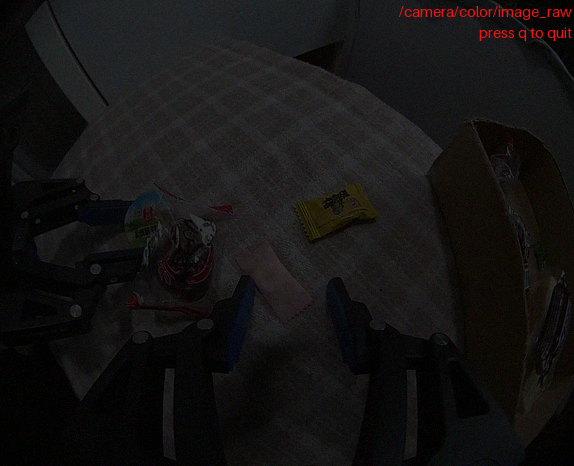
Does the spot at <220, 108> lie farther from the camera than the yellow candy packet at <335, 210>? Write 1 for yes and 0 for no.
1
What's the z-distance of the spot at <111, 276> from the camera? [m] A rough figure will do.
Around 0.09m
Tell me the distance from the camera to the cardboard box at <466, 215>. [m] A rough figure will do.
Around 0.10m
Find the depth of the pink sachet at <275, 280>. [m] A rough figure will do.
Around 0.12m
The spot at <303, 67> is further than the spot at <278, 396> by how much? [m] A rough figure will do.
Around 0.09m
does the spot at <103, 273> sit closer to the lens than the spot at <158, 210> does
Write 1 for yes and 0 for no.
1
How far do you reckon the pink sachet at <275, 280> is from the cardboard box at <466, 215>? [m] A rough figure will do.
Around 0.13m
